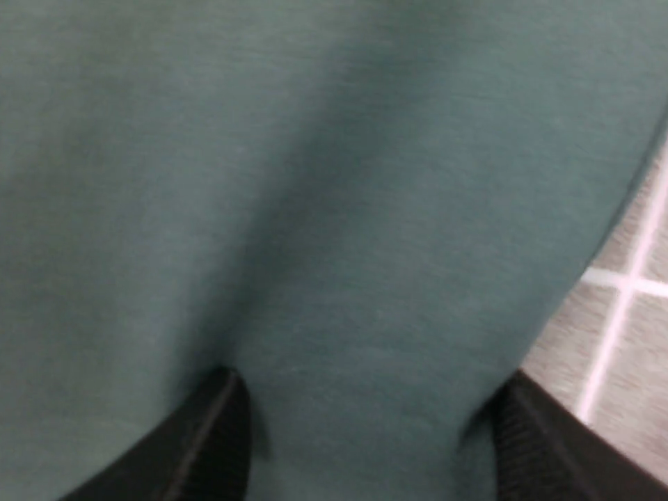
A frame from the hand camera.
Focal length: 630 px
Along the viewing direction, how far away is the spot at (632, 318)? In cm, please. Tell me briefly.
10.7 centimeters, roughly.
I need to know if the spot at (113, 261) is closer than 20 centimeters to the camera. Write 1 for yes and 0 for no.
1
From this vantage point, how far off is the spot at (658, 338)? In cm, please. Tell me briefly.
About 10.8 centimeters from the camera.
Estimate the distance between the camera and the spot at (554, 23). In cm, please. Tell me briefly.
Looks like 9.3 centimeters.
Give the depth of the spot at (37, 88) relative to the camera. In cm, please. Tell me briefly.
Depth: 9.8 centimeters.
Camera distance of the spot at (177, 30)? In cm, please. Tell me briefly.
Depth: 9.5 centimeters.
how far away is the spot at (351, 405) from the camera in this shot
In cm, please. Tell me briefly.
About 11.0 centimeters.
